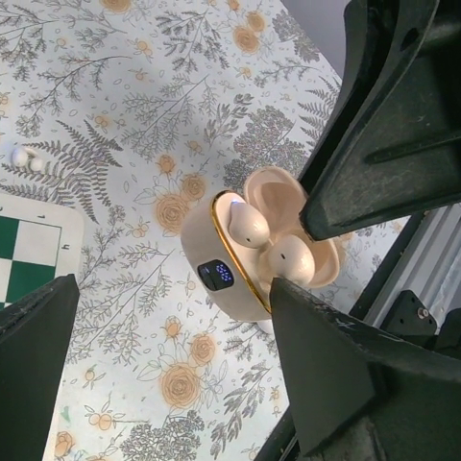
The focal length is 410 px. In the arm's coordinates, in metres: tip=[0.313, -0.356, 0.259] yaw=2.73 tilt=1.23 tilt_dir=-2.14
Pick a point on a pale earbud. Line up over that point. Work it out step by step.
Pale earbud: pixel (248, 228)
Where the gripper would land: (58, 336)
Error right in the picture ≈ 0.021 m
Error up in the picture ≈ 0.019 m
Picture right, in the arm's axes = (cos(yaw), sin(yaw)) = (cos(2.73), sin(2.73)) = (-0.916, 0.400)
Picture up, in the arm's axes = (-sin(yaw), cos(yaw)) = (-0.400, -0.916)
Move = error right · picture right + error up · picture up = 0.021 · (-0.916, 0.400) + 0.019 · (-0.400, -0.916) = (-0.027, -0.009) m
Goal = tip + move = (0.313, -0.356) + (-0.027, -0.009) = (0.286, -0.365) m
Length of the move = √((-0.027)² + (-0.009)²) = 0.028 m
Lined up to begin with (within 0.02 m)? 0.028 ≥ 0.02, so no
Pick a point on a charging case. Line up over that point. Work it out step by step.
Charging case: pixel (228, 263)
Where the gripper would land: (58, 336)
Error right in the picture ≈ 0.018 m
Error up in the picture ≈ 0.008 m
Picture right, in the arm's axes = (cos(yaw), sin(yaw)) = (cos(2.73), sin(2.73)) = (-0.916, 0.400)
Picture up, in the arm's axes = (-sin(yaw), cos(yaw)) = (-0.400, -0.916)
Move = error right · picture right + error up · picture up = 0.018 · (-0.916, 0.400) + 0.008 · (-0.400, -0.916) = (-0.020, 0.000) m
Goal = tip + move = (0.313, -0.356) + (-0.020, 0.000) = (0.293, -0.356) m
Length of the move = √((-0.020)² + 0.000²) = 0.02000 m
Lined up to begin with (within 0.02 m)? 0.02000 ≥ 0.02, so no
